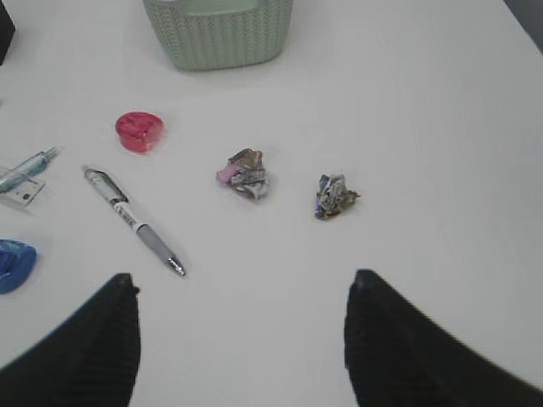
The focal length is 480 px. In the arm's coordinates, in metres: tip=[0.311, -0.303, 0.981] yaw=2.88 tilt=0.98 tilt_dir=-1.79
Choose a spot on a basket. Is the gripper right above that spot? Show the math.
Basket: at (219, 17)
Spot straight below the gripper: (260, 404)
Offset right in the picture ~ -0.024 m
Offset up in the picture ~ 0.319 m
Picture right, in the arm's axes = (cos(yaw), sin(yaw)) = (cos(2.88), sin(2.88)) = (-0.966, 0.259)
Picture up, in the arm's axes = (-sin(yaw), cos(yaw)) = (-0.259, -0.966)
Move = offset right * picture right + offset up * picture up = -0.024 * (-0.966, 0.259) + 0.319 * (-0.259, -0.966) = (-0.059, -0.314) m
New position = tip + move = (0.311, -0.303) + (-0.059, -0.314) = (0.252, -0.617) m
Length of the move = sqrt((-0.059)**2 + (-0.314)**2) = 0.319 m
Lined up (within 0.02 m)? 0.319 >= 0.02, so no
